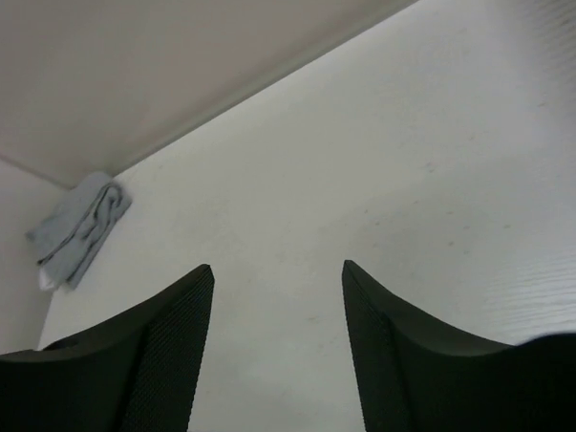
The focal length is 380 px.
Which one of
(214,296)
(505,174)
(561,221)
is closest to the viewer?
(561,221)

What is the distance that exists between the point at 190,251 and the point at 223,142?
18.2 centimetres

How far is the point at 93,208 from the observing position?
2.350ft

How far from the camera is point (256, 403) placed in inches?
14.99

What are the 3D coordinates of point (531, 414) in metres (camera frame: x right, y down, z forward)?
(0.025, 0.020, 0.038)

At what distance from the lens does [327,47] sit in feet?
1.784

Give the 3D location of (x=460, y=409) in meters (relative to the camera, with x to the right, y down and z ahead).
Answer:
(0.025, 0.028, 0.053)

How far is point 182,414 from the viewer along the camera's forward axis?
0.350 ft

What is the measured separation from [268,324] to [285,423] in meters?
0.100

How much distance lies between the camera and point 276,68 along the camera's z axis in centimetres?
58.8

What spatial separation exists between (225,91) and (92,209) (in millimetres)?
345

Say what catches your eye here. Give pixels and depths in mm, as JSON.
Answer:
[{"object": "grey garment", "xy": [78, 228], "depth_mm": 726}]

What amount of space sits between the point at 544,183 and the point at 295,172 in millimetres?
267

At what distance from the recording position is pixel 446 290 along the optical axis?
31.7 centimetres

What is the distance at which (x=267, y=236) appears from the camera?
1.524 feet

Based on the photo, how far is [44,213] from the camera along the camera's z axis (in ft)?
2.811

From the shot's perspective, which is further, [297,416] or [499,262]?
[297,416]
